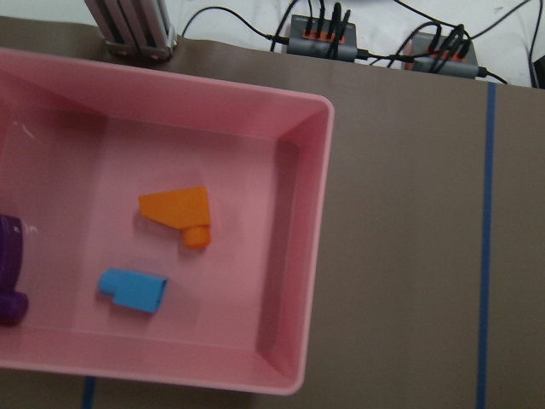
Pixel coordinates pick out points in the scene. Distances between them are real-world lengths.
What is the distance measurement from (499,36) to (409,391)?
0.532m

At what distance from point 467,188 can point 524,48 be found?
31.8cm

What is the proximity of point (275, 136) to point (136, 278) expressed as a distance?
199 mm

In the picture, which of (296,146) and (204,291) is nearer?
(204,291)

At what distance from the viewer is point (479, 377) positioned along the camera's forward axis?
41.1 centimetres

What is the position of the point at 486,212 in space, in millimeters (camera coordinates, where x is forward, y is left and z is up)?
(440, -238, -10)

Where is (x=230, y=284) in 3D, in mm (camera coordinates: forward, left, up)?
(400, 44, -82)

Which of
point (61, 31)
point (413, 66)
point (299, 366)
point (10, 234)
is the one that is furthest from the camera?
point (413, 66)

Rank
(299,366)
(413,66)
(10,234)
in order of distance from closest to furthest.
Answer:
1. (299,366)
2. (10,234)
3. (413,66)

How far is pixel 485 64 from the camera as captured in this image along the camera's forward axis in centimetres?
58.9

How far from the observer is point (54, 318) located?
14.96 inches

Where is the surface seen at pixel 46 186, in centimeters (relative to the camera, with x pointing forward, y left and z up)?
(39.7, 22.9, 1.7)

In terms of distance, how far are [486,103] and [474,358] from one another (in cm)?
28.6

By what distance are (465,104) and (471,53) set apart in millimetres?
150

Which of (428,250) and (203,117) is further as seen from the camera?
(428,250)

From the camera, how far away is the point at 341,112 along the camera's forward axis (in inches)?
17.36

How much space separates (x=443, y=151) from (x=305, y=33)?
24.4 cm

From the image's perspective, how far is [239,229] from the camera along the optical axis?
0.409 m

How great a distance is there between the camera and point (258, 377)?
1.029ft

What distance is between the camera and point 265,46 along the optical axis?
558 mm

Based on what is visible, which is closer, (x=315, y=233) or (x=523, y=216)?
(x=315, y=233)

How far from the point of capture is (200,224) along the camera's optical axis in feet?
1.233

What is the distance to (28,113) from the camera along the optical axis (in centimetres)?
40.6
